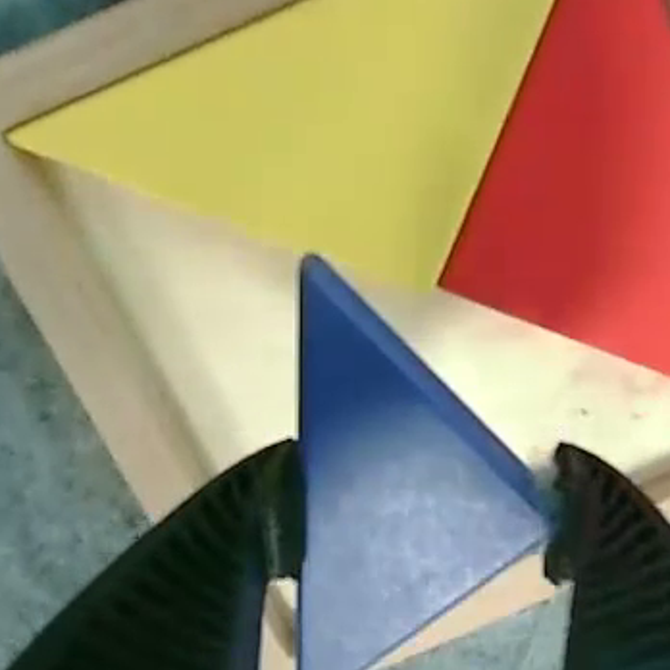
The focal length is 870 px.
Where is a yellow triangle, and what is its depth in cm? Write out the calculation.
Location: (332, 126)
Endpoints: (302, 2), (428, 285)
Apparent span = √((428 - 302)² + (285 - 2)²) = 310 px
Real span ≈ 4.7 cm
Depth = focal length · real span / apparent span = 870 · 4.7 / 310 = 13.2 cm
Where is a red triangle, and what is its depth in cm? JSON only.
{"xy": [597, 239], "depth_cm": 14.3}
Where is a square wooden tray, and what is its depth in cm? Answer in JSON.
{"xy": [147, 299], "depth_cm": 14.5}
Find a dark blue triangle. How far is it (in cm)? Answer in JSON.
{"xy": [426, 509], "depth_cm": 11.5}
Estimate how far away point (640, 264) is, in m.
0.14
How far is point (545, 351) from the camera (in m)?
0.15
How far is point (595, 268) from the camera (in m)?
0.14
